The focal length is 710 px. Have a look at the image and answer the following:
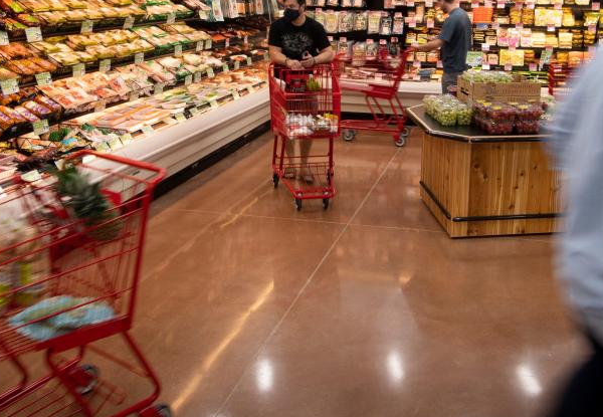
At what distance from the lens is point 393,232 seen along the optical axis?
5.55 meters

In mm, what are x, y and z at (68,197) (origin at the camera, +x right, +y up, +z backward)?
(-862, 41, -2692)

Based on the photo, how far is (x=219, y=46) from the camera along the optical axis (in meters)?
8.58

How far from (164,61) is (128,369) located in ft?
15.0

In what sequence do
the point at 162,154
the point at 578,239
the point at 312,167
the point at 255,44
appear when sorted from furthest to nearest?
the point at 255,44 → the point at 312,167 → the point at 162,154 → the point at 578,239

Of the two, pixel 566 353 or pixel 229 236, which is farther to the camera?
pixel 229 236

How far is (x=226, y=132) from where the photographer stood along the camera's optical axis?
25.4ft

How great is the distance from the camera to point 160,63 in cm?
730

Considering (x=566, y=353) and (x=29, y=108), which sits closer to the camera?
(x=566, y=353)

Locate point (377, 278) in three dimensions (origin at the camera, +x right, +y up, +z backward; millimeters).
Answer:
(507, -466, -4681)

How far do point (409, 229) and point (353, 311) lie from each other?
158 centimetres

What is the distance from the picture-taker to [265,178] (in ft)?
23.5

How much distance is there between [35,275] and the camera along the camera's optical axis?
2649 millimetres

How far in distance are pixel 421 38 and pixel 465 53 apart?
2.39 m

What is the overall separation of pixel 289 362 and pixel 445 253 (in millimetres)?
1881

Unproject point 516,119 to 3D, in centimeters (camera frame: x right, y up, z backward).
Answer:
(157, 65, -514)

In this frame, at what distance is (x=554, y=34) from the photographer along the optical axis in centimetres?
989

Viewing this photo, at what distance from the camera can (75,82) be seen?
19.8 feet

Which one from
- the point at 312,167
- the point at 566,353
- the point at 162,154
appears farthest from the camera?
the point at 312,167

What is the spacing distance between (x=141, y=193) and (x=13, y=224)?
18.0 inches

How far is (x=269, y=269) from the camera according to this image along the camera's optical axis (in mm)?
4850

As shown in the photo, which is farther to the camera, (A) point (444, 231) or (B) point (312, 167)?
(B) point (312, 167)

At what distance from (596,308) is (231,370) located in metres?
2.17
